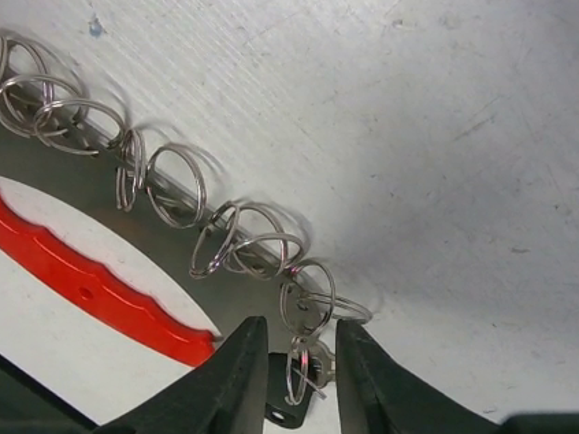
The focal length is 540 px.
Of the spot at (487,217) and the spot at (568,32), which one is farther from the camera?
spot at (487,217)
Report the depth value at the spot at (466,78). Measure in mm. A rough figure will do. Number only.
113
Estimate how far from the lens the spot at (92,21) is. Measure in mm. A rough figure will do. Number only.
139
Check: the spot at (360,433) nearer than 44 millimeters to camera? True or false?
false
